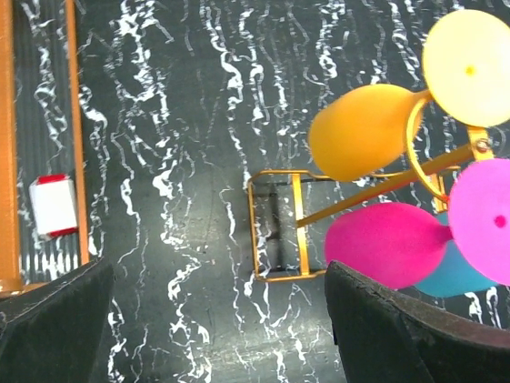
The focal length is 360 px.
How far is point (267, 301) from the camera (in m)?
0.517
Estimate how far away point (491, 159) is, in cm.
20.9
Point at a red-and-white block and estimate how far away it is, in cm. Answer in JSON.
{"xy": [53, 197], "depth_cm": 46.4}
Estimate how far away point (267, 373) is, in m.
0.501
